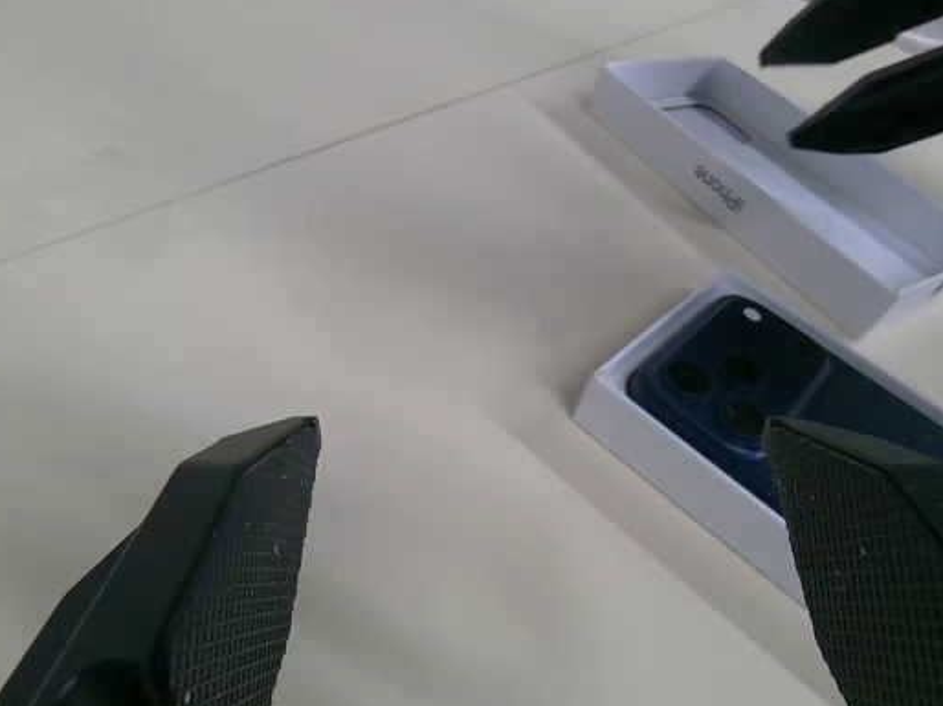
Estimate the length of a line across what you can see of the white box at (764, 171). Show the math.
Real size ≈ 17.7 cm
Endpoints: (618, 62), (931, 296)
Size in pixels = √((931 - 618)² + (296 - 62)²) = 391 px
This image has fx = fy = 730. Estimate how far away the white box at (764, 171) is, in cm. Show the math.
Distance = focal length × real size / size in pixels = 730 × 17.7 / 391 = 33.0 cm
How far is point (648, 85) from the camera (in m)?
0.364
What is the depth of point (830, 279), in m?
0.285
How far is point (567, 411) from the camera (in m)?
0.218
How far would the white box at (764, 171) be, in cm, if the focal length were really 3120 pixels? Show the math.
Distance = focal length × real size / size in pixels = 3120 × 17.7 / 391 = 141.2 cm
